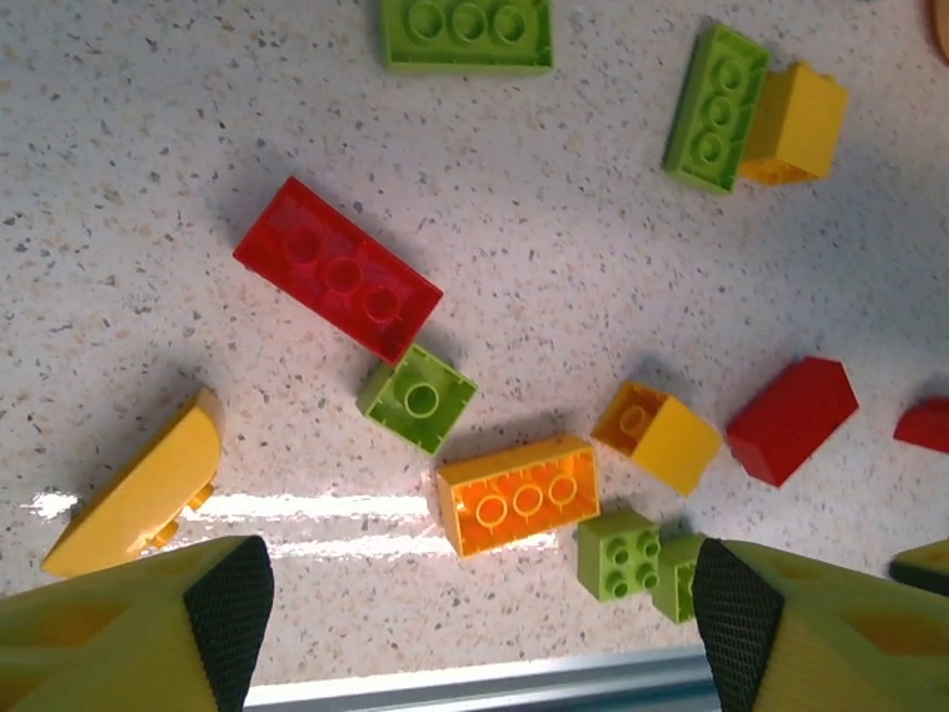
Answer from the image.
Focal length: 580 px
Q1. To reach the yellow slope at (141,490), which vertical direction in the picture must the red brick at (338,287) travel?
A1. down

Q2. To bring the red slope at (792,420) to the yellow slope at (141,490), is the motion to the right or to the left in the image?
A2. left

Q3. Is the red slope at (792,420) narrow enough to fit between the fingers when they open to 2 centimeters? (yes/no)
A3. no

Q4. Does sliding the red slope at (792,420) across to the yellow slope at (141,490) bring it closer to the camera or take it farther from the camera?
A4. closer

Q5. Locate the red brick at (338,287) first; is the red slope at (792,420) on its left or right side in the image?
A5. right

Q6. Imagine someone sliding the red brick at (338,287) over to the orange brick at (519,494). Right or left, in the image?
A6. right

